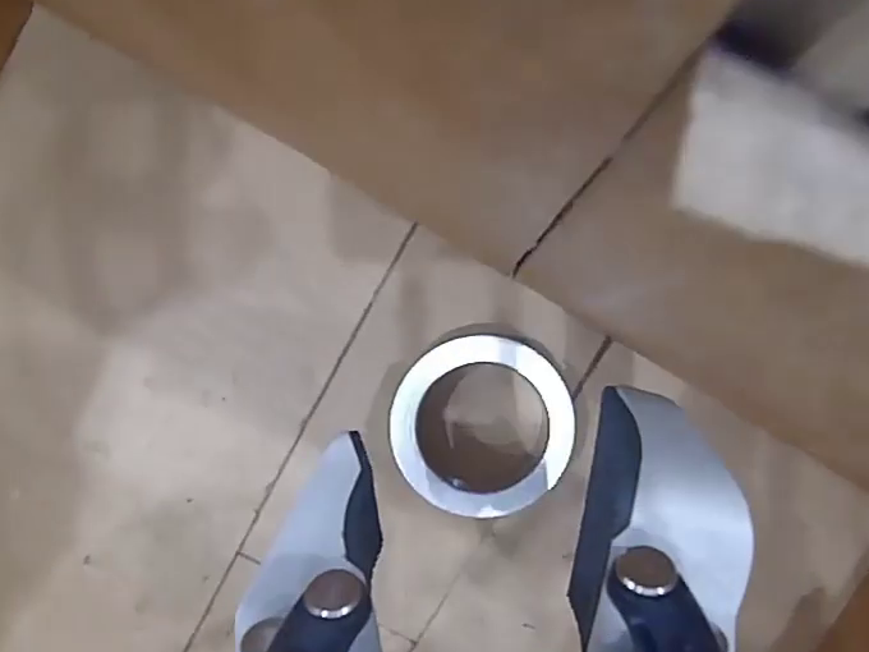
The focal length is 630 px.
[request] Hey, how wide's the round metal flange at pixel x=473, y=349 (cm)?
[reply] 5.0 cm
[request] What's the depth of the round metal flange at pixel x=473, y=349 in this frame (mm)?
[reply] 169 mm
